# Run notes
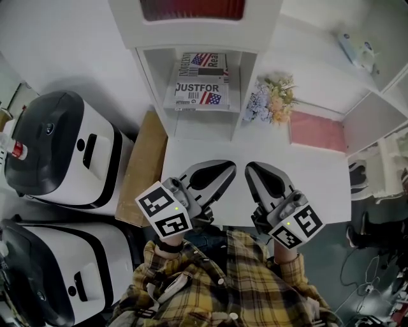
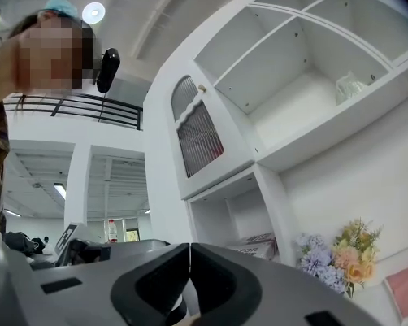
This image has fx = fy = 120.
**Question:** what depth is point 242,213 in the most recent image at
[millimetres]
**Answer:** 524 mm

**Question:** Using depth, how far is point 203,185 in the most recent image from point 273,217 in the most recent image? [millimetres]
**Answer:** 209 mm

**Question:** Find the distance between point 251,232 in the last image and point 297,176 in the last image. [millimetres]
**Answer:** 299 mm

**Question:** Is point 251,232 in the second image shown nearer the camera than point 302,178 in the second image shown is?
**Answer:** No

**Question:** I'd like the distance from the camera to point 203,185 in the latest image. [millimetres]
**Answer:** 368 mm

